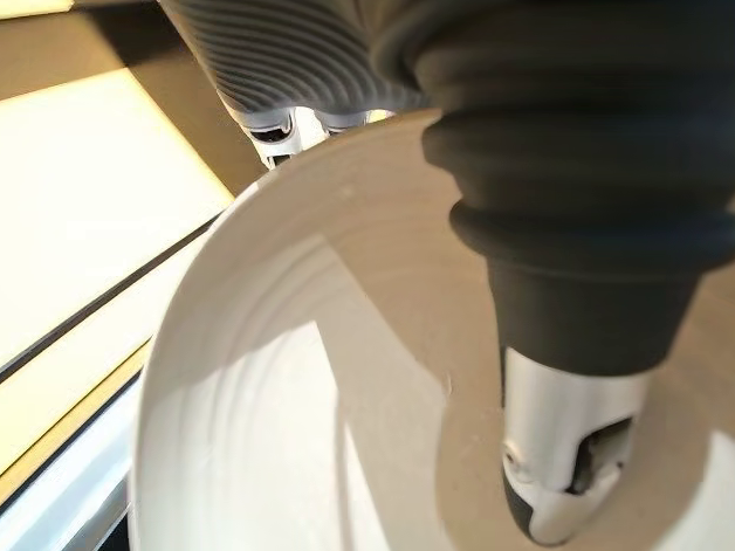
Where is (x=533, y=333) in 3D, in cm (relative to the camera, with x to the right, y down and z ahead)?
(2.9, 1.0, 6.4)

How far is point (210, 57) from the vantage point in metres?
0.088

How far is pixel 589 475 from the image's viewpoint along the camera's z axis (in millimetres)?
72

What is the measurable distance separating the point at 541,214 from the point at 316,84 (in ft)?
0.214

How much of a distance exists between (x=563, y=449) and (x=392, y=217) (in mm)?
82

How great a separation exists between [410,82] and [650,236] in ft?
0.143

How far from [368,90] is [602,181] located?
0.063 m

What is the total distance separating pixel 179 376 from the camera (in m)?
0.126

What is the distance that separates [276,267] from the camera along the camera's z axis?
0.133 metres

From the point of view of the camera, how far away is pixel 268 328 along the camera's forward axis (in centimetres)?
13.9

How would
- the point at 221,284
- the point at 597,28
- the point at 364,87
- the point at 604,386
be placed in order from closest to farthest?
1. the point at 597,28
2. the point at 604,386
3. the point at 364,87
4. the point at 221,284

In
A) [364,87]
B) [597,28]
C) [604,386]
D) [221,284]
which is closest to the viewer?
[597,28]

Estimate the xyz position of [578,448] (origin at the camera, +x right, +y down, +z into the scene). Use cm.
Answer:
(4.2, 3.4, 7.0)

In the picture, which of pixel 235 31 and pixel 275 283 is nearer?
pixel 235 31

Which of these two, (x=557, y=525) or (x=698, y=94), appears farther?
(x=557, y=525)

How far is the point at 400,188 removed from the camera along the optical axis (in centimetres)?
11.7

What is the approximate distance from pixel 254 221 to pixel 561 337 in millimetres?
99

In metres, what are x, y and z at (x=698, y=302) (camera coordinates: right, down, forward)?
(0.079, 0.007, 0.086)

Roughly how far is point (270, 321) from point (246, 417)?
0.118 ft

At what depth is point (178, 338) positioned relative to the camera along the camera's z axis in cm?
12.6

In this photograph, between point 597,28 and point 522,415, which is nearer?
point 597,28

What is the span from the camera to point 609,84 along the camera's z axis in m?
0.045

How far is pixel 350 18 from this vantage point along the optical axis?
0.216ft
